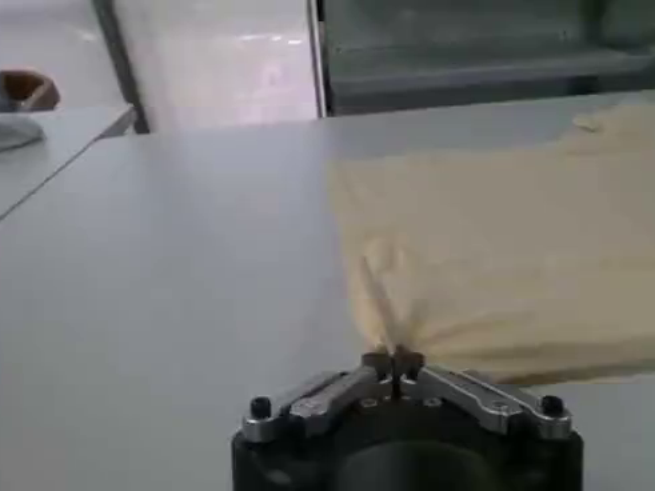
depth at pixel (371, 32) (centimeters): 142.6
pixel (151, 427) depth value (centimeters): 22.5
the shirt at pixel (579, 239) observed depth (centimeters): 31.3
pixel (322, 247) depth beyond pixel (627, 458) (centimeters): 17.4
